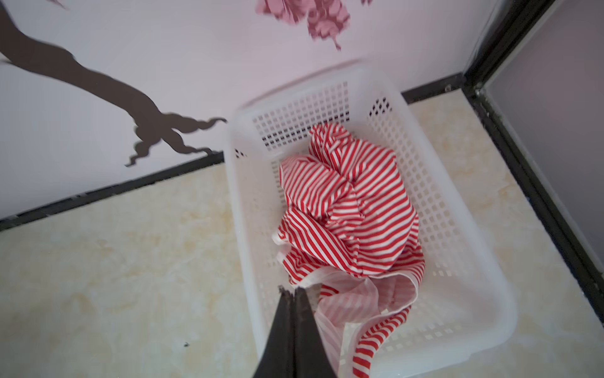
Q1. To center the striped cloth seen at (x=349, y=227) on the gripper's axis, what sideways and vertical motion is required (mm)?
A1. 74 millimetres right / 97 millimetres down

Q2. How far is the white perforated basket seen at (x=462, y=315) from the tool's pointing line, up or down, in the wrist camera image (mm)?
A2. 134 millimetres down

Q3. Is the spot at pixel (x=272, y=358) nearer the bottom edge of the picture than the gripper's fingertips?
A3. Yes

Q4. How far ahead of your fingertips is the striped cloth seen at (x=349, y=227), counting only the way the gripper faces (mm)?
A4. Approx. 179 millimetres

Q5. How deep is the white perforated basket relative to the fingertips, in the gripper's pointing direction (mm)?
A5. Approx. 84 millimetres

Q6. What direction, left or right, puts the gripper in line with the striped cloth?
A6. Right

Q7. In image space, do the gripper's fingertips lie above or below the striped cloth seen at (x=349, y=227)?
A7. Below

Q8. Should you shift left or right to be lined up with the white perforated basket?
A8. Right

